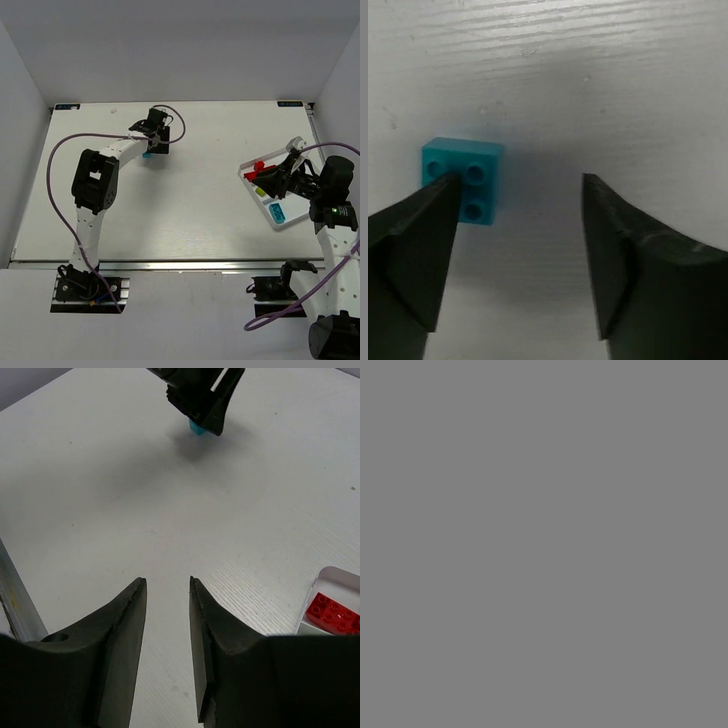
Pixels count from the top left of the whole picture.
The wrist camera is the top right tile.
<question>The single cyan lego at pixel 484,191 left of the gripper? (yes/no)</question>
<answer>Yes.</answer>
